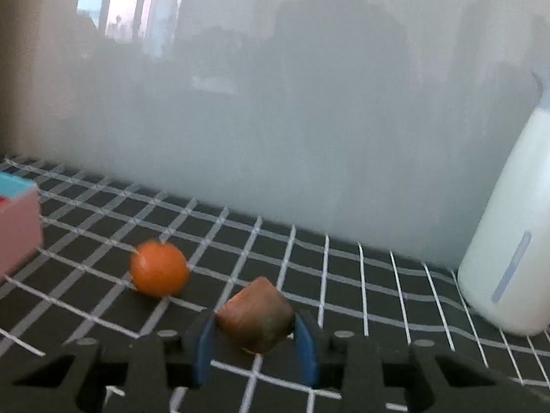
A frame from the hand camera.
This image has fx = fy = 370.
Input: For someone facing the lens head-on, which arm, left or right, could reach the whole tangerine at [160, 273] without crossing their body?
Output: right
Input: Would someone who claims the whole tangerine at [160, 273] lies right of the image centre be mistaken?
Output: yes
